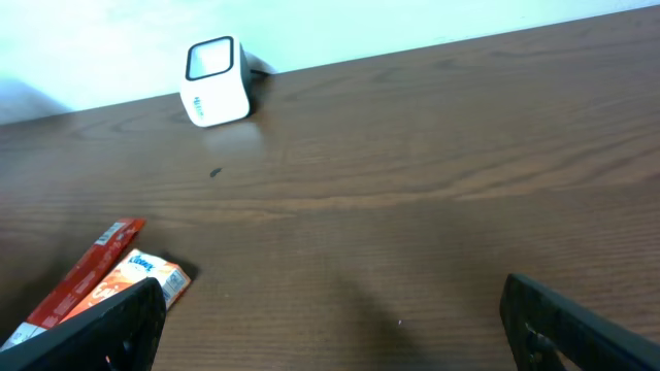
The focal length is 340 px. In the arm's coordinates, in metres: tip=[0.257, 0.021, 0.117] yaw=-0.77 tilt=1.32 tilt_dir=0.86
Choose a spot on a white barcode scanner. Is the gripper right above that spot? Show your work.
White barcode scanner: at (217, 81)
Going straight down, the gripper lands: below the image
Offset right in the image ≈ -0.164 m
Offset up in the image ≈ 0.377 m
Image right, in the arm's axes = (cos(yaw), sin(yaw)) = (cos(-0.77), sin(-0.77)) = (0.718, -0.696)
Image up, in the arm's axes = (-sin(yaw), cos(yaw)) = (0.696, 0.718)
Move = offset right · image right + offset up · image up = -0.164 · (0.718, -0.696) + 0.377 · (0.696, 0.718) = (0.145, 0.385) m
New position = tip + move = (0.257, 0.021) + (0.145, 0.385) = (0.402, 0.406) m
Distance to move = √(0.145² + 0.385²) = 0.411 m
Lined up (within 0.02 m)? 0.411 ≥ 0.02, so no
